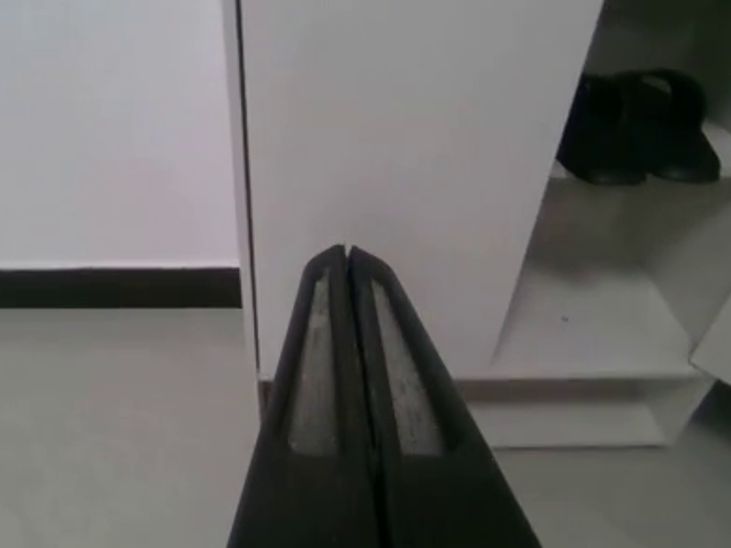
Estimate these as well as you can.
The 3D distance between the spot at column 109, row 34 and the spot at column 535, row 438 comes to 60.5 cm.
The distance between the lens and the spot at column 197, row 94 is 63.0 cm.
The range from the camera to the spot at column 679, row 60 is 67.0 cm.
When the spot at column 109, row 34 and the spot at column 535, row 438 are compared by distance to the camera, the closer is the spot at column 109, row 34.
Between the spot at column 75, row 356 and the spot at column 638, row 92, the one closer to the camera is the spot at column 638, row 92.
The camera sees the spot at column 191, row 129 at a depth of 65.3 cm.
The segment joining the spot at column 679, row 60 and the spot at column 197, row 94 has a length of 49.6 cm.
